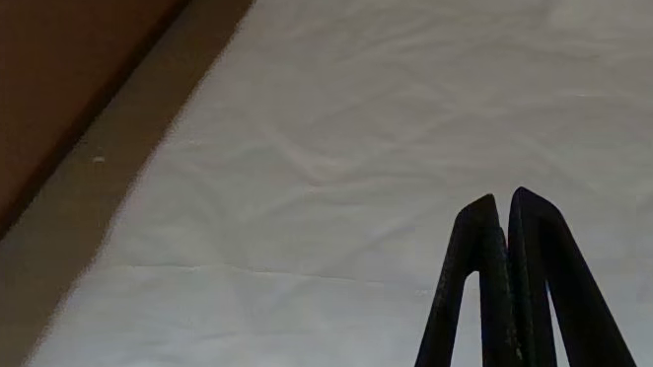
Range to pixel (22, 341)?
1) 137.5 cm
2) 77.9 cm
1
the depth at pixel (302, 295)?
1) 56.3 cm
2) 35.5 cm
1
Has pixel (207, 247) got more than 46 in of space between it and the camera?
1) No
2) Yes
1
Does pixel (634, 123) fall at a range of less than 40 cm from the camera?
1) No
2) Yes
1
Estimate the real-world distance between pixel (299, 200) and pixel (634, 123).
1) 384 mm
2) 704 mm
1
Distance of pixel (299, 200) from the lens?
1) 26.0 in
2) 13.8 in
1
